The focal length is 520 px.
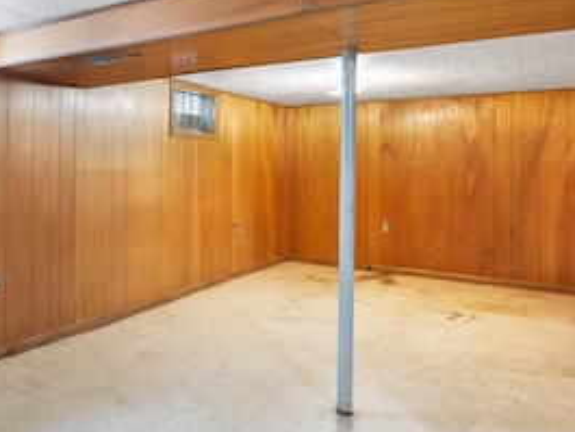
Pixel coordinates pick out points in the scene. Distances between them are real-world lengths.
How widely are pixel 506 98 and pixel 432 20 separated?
4506 mm

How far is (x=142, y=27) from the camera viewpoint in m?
2.60

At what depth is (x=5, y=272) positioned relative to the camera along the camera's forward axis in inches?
134

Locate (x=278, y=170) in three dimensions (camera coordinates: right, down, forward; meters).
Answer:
(-0.22, -0.68, 7.58)

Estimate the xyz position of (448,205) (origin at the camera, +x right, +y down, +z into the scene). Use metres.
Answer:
(1.81, -0.18, 7.01)

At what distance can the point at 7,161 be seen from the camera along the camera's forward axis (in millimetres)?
3349

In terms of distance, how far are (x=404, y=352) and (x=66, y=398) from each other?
2.51 metres

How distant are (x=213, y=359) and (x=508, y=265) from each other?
425 cm

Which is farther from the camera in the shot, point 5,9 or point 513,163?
point 513,163

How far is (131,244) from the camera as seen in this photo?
4.64 m

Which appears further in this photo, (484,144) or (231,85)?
(484,144)

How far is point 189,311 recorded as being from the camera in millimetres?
4942

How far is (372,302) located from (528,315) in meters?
1.35

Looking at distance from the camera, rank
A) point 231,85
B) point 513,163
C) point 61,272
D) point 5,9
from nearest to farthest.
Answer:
point 5,9 < point 61,272 < point 231,85 < point 513,163

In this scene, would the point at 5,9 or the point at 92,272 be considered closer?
the point at 5,9

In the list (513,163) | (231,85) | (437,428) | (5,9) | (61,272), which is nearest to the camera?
(5,9)

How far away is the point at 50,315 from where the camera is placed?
3813mm

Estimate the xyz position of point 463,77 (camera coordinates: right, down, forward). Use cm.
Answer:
(161, -139, 554)

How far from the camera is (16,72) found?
321 cm

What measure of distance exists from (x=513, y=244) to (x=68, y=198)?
16.8 ft

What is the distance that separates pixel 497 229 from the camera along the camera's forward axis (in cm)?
683

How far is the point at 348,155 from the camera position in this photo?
334 centimetres

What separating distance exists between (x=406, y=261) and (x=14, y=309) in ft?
16.6
